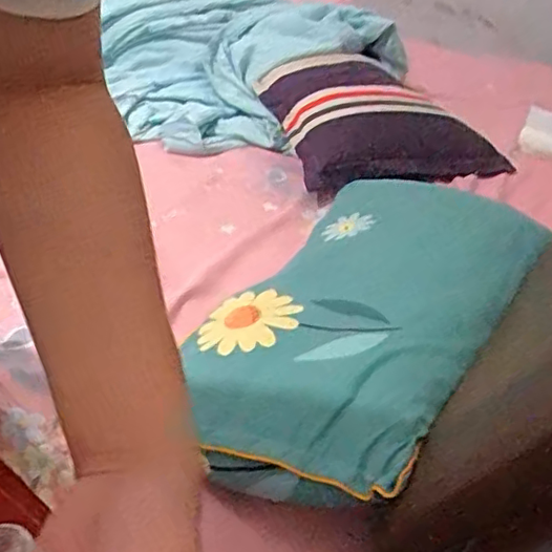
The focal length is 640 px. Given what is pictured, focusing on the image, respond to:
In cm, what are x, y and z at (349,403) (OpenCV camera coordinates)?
(7.3, 12.6, 62.9)

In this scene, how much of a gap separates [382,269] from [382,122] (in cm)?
39.5

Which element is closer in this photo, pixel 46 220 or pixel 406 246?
pixel 46 220

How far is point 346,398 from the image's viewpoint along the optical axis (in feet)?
2.086

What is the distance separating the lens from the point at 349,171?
44.05 inches

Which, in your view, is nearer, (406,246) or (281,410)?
(281,410)

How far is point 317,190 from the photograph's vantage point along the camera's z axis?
1.101 m

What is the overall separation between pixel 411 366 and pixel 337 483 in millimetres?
169

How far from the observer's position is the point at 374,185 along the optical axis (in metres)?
1.087

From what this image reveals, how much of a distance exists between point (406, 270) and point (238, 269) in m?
0.288

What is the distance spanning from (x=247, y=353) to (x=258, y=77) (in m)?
0.808

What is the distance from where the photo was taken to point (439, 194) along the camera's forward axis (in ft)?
3.472

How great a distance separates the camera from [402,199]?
1054 mm

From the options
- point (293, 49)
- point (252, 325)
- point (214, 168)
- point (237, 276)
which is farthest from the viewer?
point (293, 49)

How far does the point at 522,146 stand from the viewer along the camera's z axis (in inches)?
51.82

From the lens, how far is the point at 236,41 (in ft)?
4.681

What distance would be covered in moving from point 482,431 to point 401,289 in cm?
26.0

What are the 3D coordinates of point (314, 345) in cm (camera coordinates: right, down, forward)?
(4.1, 7.5, 68.7)

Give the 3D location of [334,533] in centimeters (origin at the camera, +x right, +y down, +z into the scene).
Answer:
(5.2, 23.0, 56.7)

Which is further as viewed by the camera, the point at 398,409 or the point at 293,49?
the point at 293,49

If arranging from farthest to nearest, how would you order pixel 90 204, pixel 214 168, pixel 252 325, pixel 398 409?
pixel 214 168, pixel 252 325, pixel 398 409, pixel 90 204

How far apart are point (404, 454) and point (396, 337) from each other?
0.170 meters

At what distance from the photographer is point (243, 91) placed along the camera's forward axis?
4.419 ft
